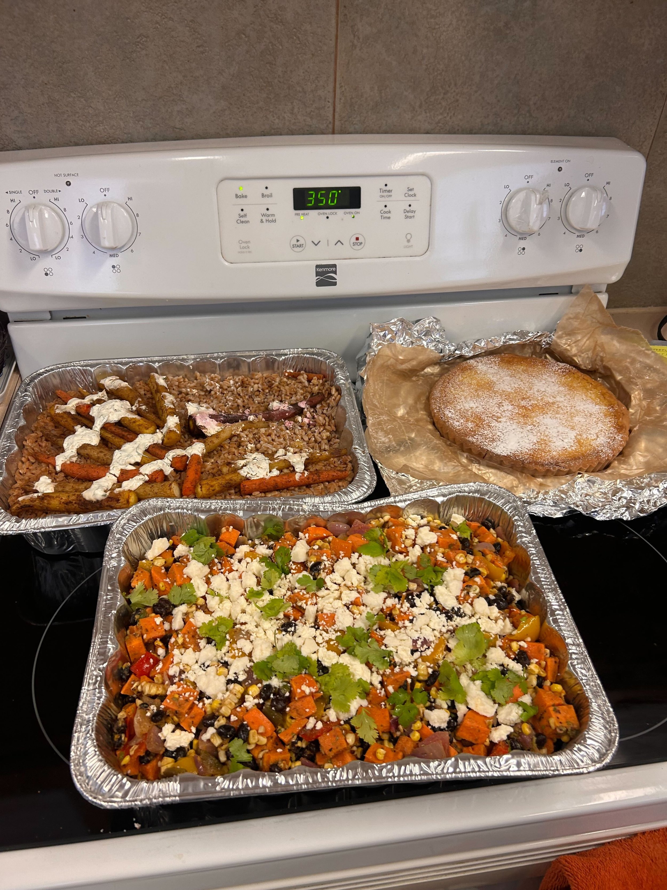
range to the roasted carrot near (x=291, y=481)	96 cm
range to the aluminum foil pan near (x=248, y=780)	69 cm
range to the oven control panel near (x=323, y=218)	100 cm
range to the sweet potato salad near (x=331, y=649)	79 cm
